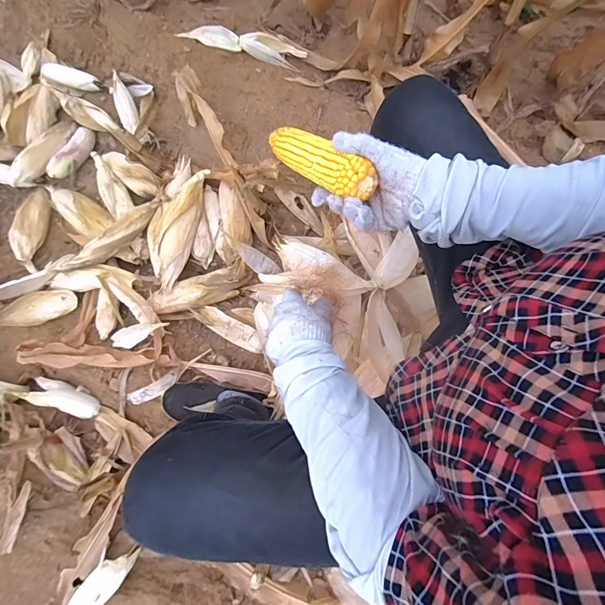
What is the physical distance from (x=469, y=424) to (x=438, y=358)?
13.8 cm

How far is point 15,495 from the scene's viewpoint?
0.821 meters

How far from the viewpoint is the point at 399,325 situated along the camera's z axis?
0.773 meters

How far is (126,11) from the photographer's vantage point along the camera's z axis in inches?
44.39

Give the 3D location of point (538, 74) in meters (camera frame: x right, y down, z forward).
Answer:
(0.680, -0.655, 0.979)

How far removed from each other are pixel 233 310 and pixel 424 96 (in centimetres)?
62.1

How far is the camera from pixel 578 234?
0.367 m

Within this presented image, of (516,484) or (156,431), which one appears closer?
(516,484)

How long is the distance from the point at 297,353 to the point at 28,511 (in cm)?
74.6

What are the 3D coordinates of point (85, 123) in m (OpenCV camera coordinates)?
(-0.606, -0.509, 1.052)

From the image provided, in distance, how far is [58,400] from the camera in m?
0.908

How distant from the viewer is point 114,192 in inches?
38.47

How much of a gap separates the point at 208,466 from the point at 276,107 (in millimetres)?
905

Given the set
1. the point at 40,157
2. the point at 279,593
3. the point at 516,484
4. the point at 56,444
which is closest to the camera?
the point at 516,484

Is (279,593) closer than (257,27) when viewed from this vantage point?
Yes

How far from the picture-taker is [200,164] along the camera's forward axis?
3.461 ft

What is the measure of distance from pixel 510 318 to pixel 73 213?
40.91 inches

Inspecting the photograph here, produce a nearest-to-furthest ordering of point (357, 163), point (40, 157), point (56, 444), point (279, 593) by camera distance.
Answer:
point (357, 163), point (279, 593), point (56, 444), point (40, 157)

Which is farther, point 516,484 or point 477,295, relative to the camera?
point 477,295

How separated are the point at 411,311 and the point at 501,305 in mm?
483

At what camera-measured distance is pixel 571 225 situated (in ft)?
1.211

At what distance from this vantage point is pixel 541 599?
181 millimetres

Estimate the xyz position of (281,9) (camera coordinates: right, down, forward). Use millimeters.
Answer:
(-65, -947, 1139)
